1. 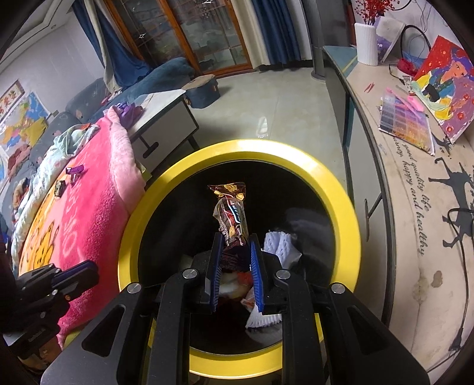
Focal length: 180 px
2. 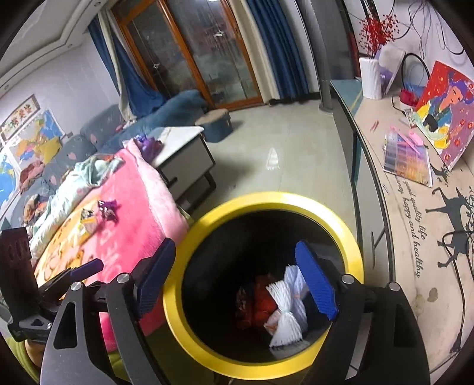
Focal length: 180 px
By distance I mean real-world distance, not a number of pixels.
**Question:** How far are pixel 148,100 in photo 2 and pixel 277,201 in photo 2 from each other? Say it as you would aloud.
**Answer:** Two hundred sixty-eight centimetres.

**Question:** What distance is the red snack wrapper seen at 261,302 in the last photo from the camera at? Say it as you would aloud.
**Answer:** Thirty-six centimetres.

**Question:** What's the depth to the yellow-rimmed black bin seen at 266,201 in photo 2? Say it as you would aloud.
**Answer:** Twenty-nine centimetres.

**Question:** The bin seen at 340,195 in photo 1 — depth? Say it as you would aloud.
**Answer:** Fifteen centimetres.

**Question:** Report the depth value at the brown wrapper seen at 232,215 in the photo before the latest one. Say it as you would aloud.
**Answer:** Twelve centimetres.

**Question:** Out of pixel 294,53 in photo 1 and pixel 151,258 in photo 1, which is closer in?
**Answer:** Pixel 151,258 in photo 1.

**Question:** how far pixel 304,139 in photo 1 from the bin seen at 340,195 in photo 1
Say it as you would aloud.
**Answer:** Eighty-eight centimetres.

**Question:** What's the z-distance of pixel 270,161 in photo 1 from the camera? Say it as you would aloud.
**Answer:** Twenty-two centimetres.

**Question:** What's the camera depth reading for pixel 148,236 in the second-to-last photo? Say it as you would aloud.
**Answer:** Twenty-three centimetres.

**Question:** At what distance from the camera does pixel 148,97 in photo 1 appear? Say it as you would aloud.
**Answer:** Ninety-six centimetres.

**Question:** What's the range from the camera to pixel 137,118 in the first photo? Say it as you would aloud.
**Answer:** Seventy-seven centimetres.

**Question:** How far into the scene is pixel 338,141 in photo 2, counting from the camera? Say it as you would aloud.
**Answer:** One hundred twelve centimetres.

